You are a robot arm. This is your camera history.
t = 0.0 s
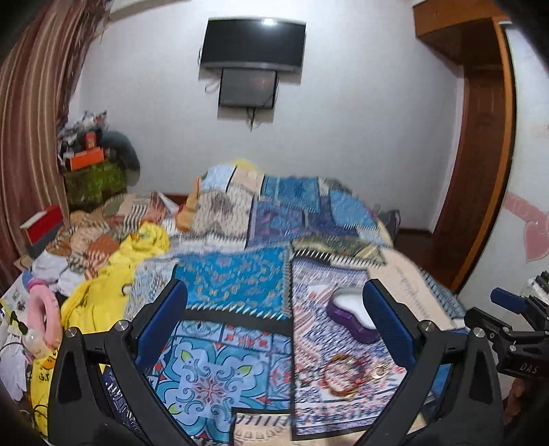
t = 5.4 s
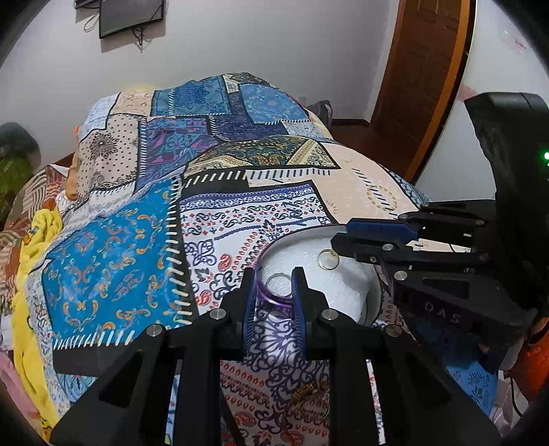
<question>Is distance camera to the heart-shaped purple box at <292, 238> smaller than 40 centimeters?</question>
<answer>Yes.</answer>
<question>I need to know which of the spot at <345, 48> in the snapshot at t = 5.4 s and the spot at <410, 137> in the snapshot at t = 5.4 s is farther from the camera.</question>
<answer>The spot at <410, 137> in the snapshot at t = 5.4 s.</answer>
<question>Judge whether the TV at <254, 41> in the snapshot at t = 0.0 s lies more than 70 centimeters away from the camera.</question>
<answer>Yes.</answer>
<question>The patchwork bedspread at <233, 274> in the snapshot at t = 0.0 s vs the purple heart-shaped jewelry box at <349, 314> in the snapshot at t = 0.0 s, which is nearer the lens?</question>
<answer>The purple heart-shaped jewelry box.</answer>
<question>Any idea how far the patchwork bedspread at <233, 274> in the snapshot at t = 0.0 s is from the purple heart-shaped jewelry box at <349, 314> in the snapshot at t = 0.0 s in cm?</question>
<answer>21.2 centimeters.</answer>
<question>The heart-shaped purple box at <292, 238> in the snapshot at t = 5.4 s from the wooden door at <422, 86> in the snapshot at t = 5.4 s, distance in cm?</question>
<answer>192.2 centimeters.</answer>
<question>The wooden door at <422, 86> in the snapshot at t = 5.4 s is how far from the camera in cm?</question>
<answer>115.3 centimeters.</answer>
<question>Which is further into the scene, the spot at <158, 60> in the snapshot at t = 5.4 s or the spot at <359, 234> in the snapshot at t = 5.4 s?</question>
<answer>The spot at <158, 60> in the snapshot at t = 5.4 s.</answer>
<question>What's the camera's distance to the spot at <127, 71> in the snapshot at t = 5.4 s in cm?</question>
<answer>79.2 centimeters.</answer>
